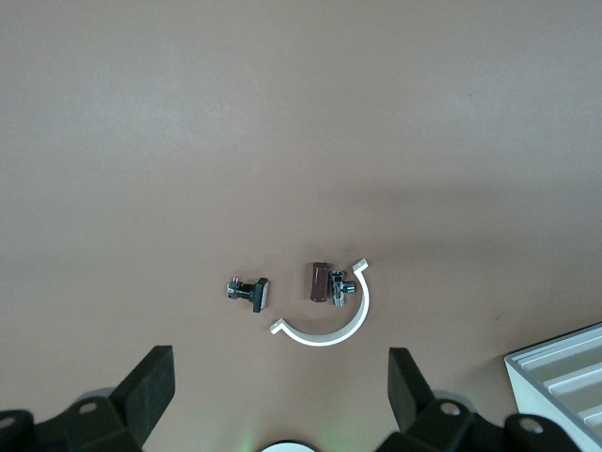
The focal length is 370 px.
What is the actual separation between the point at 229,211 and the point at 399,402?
48.7 centimetres

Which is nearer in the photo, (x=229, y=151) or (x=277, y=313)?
(x=229, y=151)

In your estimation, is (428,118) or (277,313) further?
(277,313)

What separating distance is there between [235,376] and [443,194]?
47.9cm

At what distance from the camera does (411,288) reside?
0.629 metres

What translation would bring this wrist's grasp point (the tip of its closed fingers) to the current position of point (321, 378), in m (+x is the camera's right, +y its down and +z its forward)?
(0.042, 0.206, 0.495)

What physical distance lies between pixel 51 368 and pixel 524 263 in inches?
33.36

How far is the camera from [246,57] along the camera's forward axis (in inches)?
21.18

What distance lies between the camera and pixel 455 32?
1.776 feet

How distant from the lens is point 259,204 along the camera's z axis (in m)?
0.587

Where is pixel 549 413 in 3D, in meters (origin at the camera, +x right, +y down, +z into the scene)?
(0.377, 0.282, 0.555)

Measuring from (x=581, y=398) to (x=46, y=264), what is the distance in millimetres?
869

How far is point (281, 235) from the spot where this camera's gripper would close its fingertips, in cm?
43.9

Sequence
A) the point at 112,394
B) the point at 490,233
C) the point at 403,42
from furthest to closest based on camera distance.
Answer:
1. the point at 490,233
2. the point at 403,42
3. the point at 112,394

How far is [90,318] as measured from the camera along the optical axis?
618 mm

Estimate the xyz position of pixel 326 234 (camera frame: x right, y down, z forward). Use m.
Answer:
(0.038, 0.008, 0.602)

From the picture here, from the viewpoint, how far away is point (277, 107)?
0.556 m

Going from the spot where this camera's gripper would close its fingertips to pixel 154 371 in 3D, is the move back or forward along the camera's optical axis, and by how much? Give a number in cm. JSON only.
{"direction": "back", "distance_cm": 3.4}

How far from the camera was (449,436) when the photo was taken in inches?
3.66

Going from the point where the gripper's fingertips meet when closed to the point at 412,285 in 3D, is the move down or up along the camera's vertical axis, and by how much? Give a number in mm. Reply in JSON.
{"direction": "down", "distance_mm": 34}

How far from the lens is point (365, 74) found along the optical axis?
1.803 feet

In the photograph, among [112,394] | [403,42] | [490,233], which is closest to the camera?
[112,394]

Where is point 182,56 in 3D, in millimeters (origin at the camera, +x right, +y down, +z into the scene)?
(-179, -255, 534)

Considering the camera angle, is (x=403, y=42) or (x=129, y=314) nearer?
(x=403, y=42)

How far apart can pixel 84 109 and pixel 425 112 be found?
521mm

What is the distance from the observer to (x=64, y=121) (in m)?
0.547

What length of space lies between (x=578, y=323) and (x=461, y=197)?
1.100 feet
